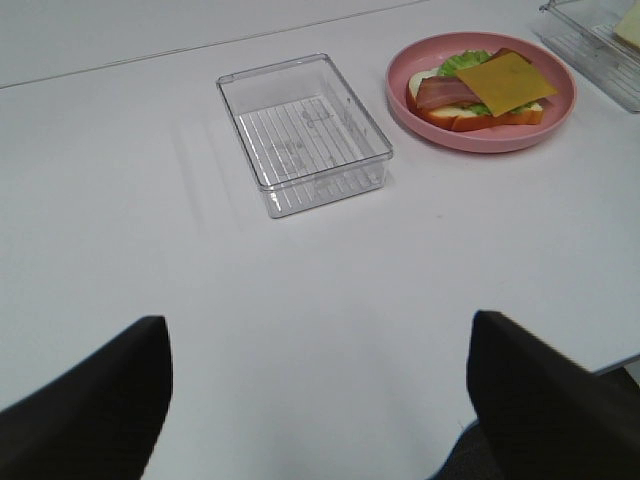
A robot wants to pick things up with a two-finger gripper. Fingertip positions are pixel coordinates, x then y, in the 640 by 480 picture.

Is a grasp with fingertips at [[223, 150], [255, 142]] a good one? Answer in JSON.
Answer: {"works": true}

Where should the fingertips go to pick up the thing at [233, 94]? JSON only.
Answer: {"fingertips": [[219, 160], [266, 150]]}

